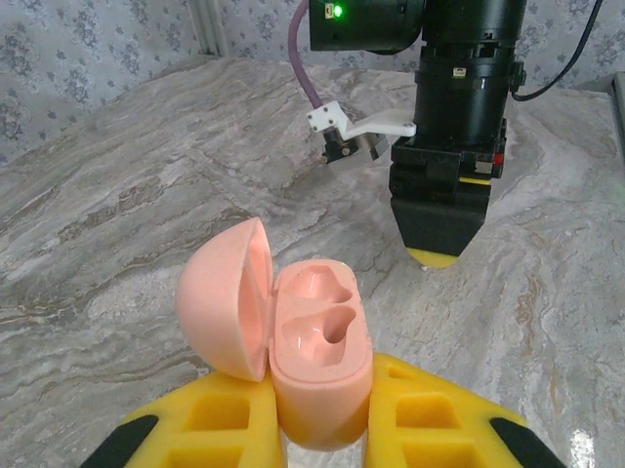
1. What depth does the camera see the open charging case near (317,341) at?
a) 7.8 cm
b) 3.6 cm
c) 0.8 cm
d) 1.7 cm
a)
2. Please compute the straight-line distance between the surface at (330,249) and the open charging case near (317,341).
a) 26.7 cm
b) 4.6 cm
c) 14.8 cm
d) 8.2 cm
a)
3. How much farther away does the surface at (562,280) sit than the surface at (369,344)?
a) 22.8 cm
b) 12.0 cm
a)
